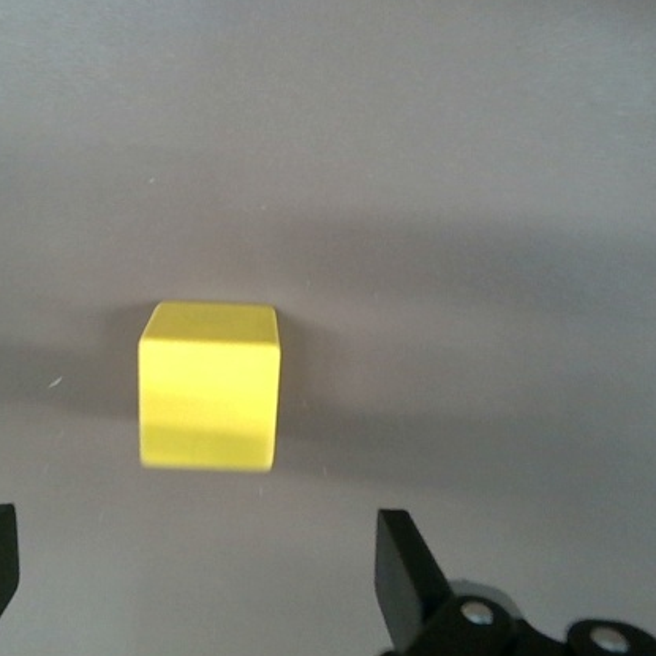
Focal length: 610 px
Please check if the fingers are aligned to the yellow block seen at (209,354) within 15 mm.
no
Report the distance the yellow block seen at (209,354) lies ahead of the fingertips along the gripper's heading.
0.054 m
